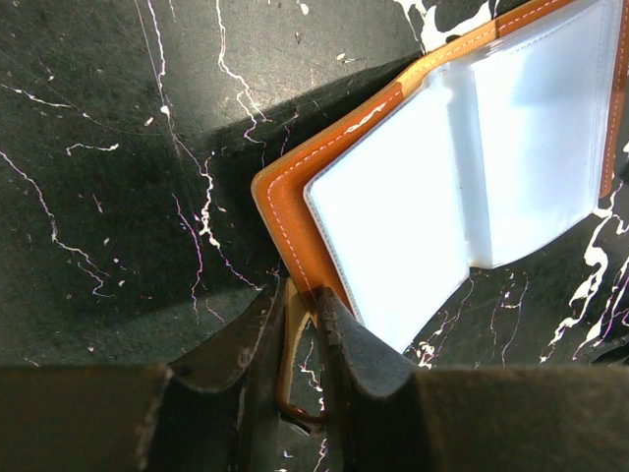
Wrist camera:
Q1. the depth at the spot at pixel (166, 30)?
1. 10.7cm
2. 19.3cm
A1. 1

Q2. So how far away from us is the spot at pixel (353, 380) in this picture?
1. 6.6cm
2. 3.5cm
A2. 1

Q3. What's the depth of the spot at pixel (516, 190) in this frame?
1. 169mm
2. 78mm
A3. 1

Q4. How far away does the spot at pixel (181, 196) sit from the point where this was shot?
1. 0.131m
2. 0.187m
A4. 1

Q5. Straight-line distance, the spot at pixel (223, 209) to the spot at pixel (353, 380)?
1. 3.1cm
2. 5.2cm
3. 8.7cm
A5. 3

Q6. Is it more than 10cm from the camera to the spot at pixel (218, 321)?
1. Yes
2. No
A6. 1

